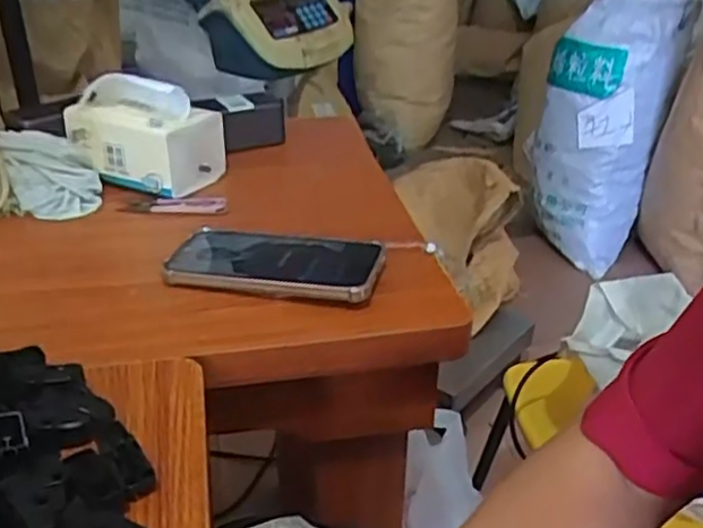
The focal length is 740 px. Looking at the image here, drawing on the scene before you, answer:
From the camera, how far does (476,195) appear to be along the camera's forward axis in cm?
137.9

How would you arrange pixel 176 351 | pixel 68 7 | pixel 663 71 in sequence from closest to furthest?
pixel 176 351, pixel 68 7, pixel 663 71

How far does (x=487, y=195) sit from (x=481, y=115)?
136.1cm

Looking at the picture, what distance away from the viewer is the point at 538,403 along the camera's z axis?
0.91 metres

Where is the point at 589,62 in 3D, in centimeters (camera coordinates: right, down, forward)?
(49.5, -41.8, 156.2)

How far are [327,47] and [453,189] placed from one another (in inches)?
13.46

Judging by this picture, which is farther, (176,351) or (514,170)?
(514,170)

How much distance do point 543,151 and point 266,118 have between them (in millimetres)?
1020

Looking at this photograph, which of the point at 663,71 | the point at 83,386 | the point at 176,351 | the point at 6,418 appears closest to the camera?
the point at 6,418

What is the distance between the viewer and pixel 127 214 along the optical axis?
0.70 metres

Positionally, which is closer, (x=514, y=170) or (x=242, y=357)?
(x=242, y=357)

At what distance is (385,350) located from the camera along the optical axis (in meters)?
0.54

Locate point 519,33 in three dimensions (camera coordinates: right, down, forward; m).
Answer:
(0.603, -0.827, 2.706)

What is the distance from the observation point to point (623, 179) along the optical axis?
1635 millimetres

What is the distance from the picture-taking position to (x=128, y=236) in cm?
66.3

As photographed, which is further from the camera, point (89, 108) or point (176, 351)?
point (89, 108)

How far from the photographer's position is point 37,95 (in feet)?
5.28

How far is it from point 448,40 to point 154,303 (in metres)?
1.82

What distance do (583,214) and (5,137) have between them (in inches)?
50.57

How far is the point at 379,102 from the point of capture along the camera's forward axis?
227.2 centimetres

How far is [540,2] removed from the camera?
95.12 inches

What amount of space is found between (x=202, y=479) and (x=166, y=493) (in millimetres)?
21

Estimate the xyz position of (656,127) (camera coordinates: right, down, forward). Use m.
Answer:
(0.652, -0.291, 1.597)
